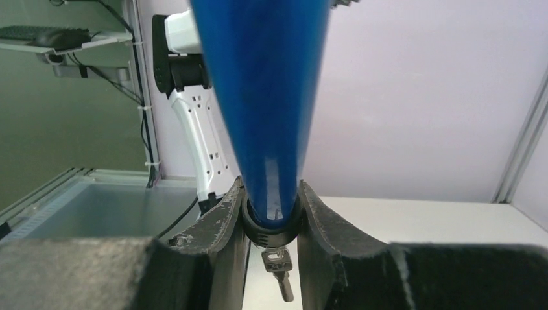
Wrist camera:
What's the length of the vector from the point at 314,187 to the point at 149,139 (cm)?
approx. 48.9 cm

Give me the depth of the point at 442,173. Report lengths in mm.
approx. 800 mm

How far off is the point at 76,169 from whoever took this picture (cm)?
approx. 85.1 cm

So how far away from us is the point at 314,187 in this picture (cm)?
approx. 83.8 cm

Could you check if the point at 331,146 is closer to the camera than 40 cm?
no

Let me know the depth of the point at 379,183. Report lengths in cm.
approx. 82.2 cm

